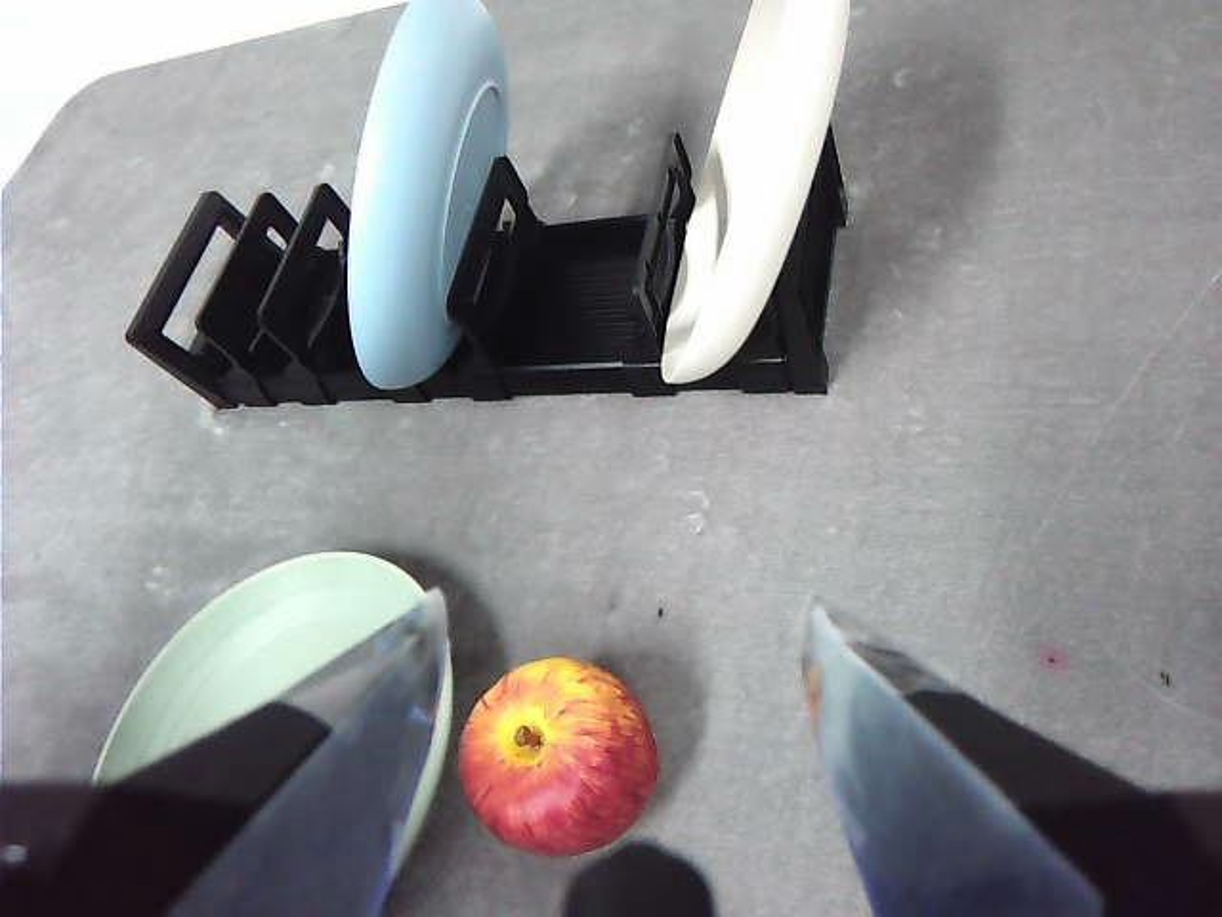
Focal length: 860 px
Before I pick it up, is the apple wider than 4cm? yes
closer one? the apple / the rack
Tell me briefly. The apple, I think.
Is it the light blue plate located at (428,182) or the green plate located at (241,660) that's closer to the camera? Answer in a sentence. That would be the light blue plate.
Need depth of the cream-white plate located at (766,174) from the camera. Tell me briefly. Looks like 28.5cm.
In the actual world, the rack located at (554,316) is how far from the green plate located at (241,660)? Tell me briefly. Somewhere around 25.0cm.
Q: distance between the cream-white plate located at (766,174) and the light blue plate located at (428,182)? Tell me briefly. 14.6cm
